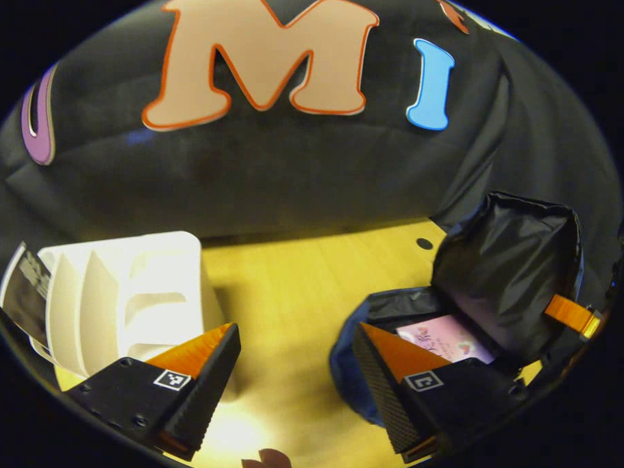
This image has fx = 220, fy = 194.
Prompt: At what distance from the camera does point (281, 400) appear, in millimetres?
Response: About 253 mm.

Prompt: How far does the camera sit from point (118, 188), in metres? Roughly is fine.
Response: About 0.26 m.

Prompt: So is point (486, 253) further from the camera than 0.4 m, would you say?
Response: No.

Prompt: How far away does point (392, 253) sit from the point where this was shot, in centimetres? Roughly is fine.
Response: About 57 cm.

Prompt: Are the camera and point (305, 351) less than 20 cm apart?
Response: No.

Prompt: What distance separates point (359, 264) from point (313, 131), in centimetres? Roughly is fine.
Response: About 36 cm.

